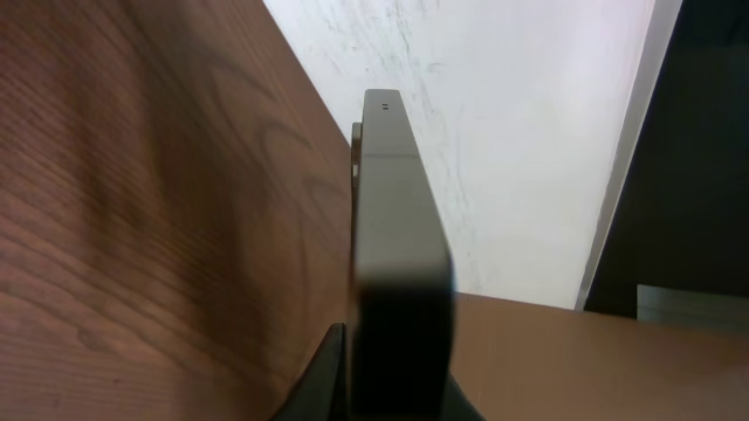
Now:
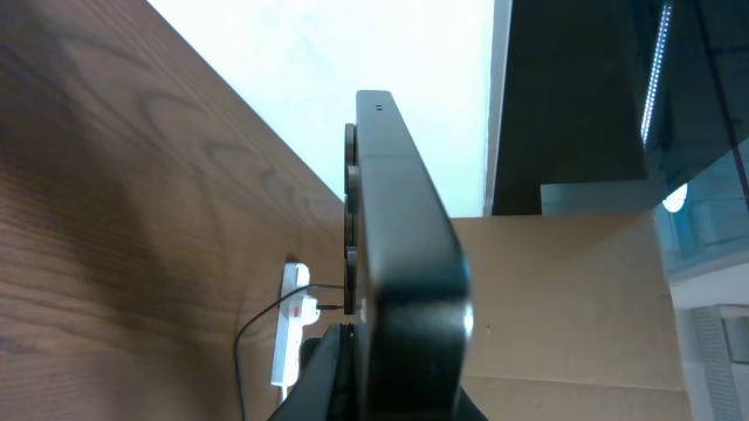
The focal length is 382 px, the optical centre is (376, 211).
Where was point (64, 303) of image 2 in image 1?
[147, 308]
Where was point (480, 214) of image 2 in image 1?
[572, 307]
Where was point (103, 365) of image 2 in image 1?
[163, 382]
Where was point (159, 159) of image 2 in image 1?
[263, 185]
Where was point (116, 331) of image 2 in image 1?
[183, 349]
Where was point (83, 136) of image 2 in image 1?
[205, 150]
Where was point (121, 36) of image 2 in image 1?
[259, 69]
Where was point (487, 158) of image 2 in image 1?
[593, 244]
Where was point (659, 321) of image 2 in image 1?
out of view
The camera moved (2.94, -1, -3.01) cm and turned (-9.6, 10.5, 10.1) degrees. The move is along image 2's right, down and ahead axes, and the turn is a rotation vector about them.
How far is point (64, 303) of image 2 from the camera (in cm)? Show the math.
Match in image 1: (147, 308)
Lens distortion: small
Without the rotation = (147, 308) rotated by (9.6, -10.5, -10.1) degrees = (69, 299)
Shift in x = 69 - 64 = 5 px, too small to triangulate
Estimated depth ≈ 31.4 cm
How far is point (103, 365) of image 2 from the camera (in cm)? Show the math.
Match in image 1: (163, 382)
Lens distortion: small
Without the rotation = (163, 382) rotated by (9.6, -10.5, -10.1) degrees = (111, 367)
Shift in x = 111 - 103 = 8 px, too small to triangulate
Estimated depth ≈ 34.6 cm
